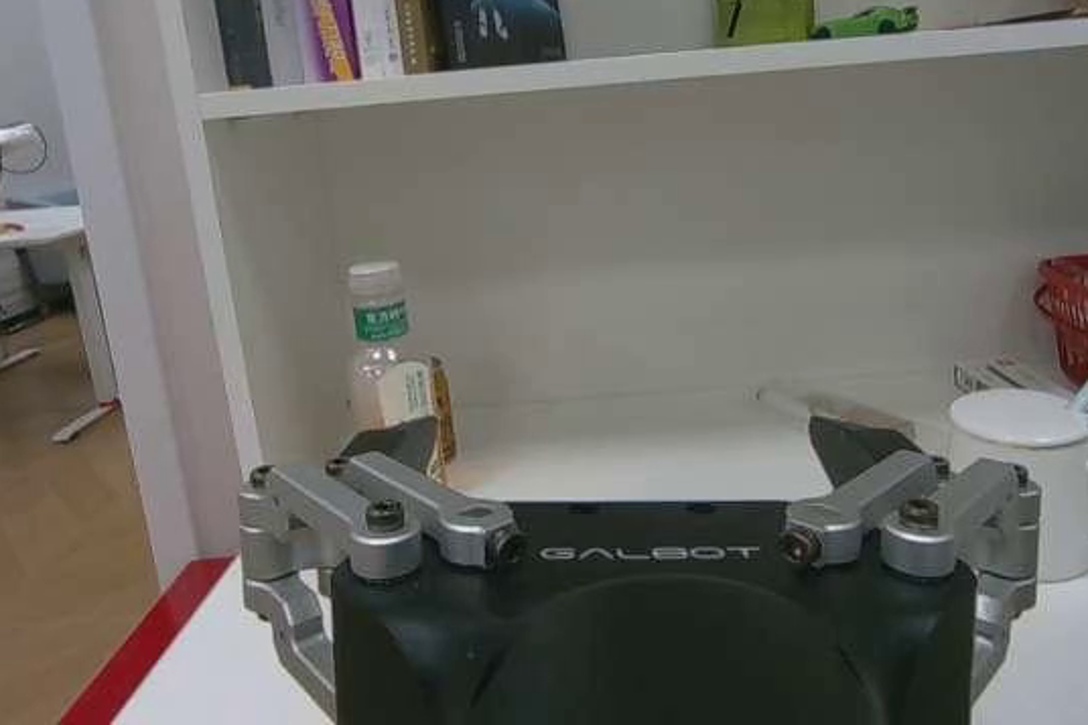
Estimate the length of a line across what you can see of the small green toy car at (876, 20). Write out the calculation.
True size ~ 7.2 cm
Edge pixels: (818, 26), (918, 16)
Size in pixels = sqrt((918 - 818)**2 + (26 - 16)**2) = 100 px
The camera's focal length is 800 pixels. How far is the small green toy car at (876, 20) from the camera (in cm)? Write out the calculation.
Distance = focal length * true size / size in pixels = 800 * 7.2 / 100 = 57.6 cm
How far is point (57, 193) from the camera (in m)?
4.438
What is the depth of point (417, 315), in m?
0.797
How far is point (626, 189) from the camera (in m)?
0.815
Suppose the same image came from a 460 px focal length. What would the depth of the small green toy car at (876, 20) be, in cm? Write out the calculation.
Distance = focal length * true size / size in pixels = 460 * 7.2 / 100 = 33.1 cm
